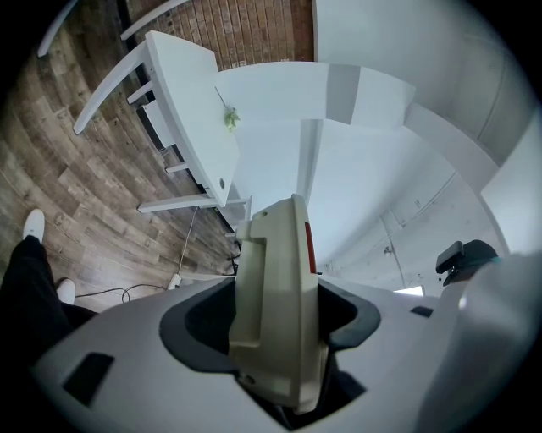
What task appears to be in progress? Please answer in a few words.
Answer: Handling a cream-coloured device
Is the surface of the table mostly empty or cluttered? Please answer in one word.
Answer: Empty
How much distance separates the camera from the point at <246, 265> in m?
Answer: Around 0.11 m.
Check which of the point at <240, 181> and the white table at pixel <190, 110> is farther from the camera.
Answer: Farther: the point at <240, 181>
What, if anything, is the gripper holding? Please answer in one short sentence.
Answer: The gripper is holding a cream-coloured, elongated device with a red strip on one side.
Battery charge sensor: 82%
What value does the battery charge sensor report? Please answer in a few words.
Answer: 82% battery charge
